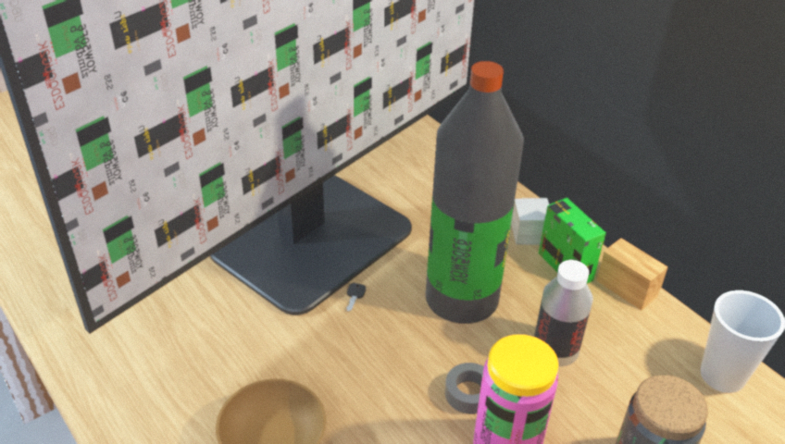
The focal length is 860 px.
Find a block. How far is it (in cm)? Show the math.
Pixel: (631, 274)
Opposite edges: (603, 257), (659, 291)
Apparent size = √((659 - 603)² + (291 - 257)²) = 66 px
Real size ≈ 7.5 cm
Distance = focal length × real size / apparent size = 860 × 7.5 / 66 = 97.7 cm
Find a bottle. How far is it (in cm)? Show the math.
Pixel: (565, 312)
Opposite edges: (540, 307), (587, 319)
Apparent size = √((587 - 540)² + (319 - 307)²) = 49 px
Real size ≈ 5.0 cm
Distance = focal length × real size / apparent size = 860 × 5.0 / 49 = 87.8 cm
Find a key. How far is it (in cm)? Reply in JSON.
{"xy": [355, 293], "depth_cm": 101.1}
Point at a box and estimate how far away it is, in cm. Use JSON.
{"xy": [570, 238], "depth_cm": 100.1}
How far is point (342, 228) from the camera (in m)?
1.087
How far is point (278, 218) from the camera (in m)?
1.099
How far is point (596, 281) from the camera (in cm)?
104.1
